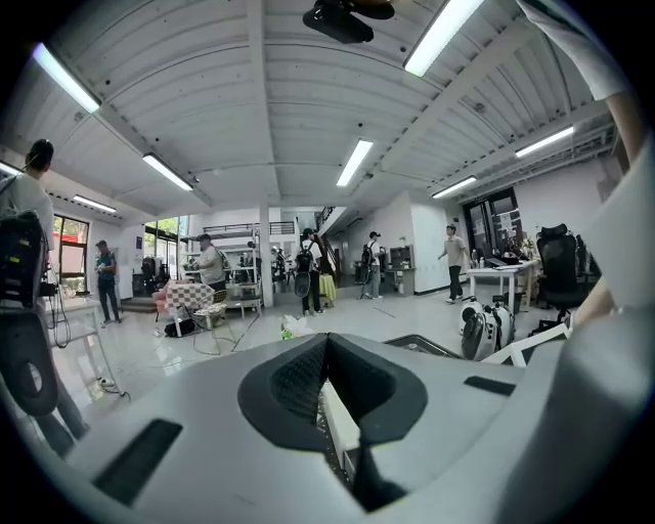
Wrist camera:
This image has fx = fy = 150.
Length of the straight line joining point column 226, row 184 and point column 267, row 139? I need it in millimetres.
1829 mm

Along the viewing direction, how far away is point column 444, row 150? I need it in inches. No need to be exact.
82 in

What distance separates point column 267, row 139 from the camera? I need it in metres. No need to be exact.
1.70 m

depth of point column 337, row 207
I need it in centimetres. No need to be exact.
479 cm

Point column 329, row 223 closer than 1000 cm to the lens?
Yes

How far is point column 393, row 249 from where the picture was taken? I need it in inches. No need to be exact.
165 in

